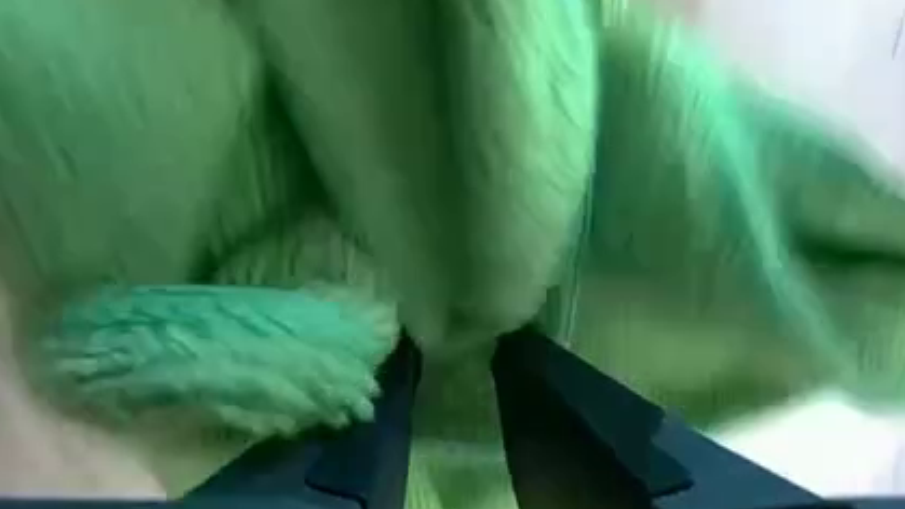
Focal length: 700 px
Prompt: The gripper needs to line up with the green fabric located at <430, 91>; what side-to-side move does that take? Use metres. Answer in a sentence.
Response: To line the gripper up with the green fabric located at <430, 91>, it needs to move 0.007 m to the left.

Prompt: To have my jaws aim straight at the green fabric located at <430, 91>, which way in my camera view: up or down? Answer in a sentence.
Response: In the camera picture, the jaws need to travel toward the green fabric located at <430, 91> by going up.

